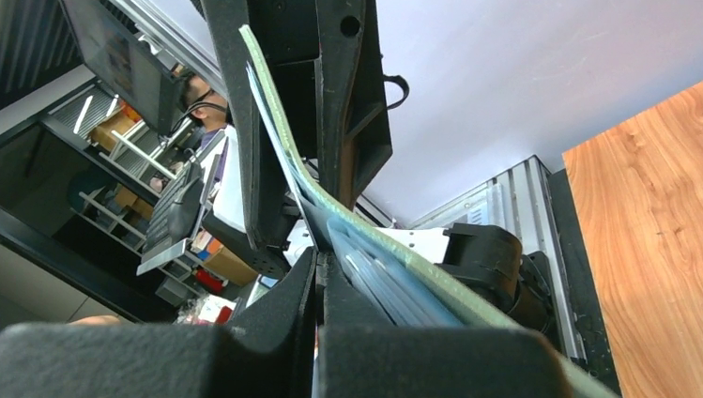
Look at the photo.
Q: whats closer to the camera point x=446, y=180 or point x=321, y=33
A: point x=321, y=33
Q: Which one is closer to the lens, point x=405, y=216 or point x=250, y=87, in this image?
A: point x=250, y=87
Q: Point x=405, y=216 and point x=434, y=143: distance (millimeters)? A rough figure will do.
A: approx. 180 mm
